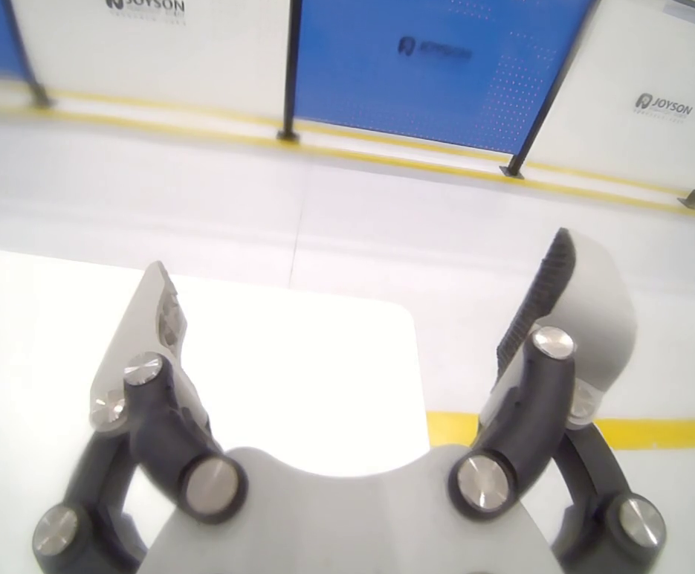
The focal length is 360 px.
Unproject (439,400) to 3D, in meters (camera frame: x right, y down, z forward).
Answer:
(0.277, 0.338, 1.099)

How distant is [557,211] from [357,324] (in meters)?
1.927

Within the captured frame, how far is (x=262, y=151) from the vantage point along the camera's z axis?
1.861 metres

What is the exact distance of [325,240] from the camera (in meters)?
1.494

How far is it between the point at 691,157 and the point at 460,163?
1.691 m

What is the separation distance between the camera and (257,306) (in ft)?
1.508

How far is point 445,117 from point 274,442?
2083mm

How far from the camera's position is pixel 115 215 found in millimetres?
1415

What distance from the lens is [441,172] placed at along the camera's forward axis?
78.12 inches

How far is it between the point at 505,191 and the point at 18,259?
6.863 ft

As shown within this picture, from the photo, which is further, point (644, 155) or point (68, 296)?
point (644, 155)

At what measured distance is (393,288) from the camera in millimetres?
1377

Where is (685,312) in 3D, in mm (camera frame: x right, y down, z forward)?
(1529, 128, 1509)

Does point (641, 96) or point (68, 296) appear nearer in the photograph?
point (68, 296)

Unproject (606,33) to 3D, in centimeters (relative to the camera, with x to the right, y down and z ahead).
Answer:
(138.7, -133.7, 163.1)

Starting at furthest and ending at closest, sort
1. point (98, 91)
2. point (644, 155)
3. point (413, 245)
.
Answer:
point (644, 155), point (98, 91), point (413, 245)

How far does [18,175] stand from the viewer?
1480 mm

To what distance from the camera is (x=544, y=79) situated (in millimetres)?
1804

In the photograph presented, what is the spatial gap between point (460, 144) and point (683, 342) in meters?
1.497

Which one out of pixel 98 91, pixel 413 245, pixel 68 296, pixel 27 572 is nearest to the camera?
pixel 27 572

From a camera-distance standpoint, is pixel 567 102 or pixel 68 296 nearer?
pixel 68 296

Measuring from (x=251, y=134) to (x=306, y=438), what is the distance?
193.6cm

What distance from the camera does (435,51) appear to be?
1.712 meters
